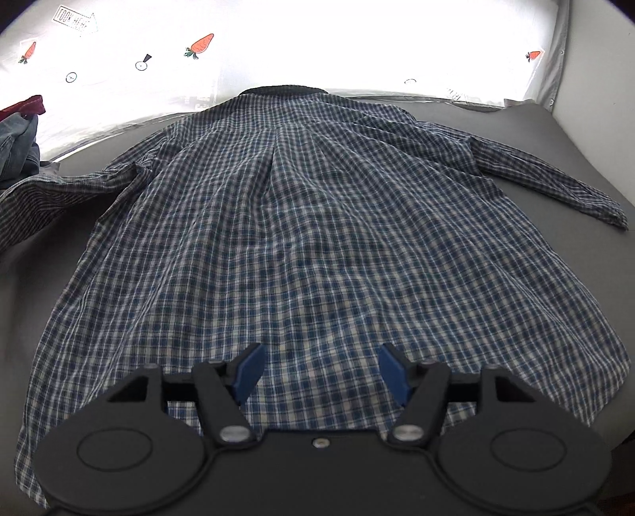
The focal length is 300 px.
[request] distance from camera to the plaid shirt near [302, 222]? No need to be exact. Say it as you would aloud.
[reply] Twenty-seven centimetres
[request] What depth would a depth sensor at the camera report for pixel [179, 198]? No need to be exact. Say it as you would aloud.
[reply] Thirty-one centimetres
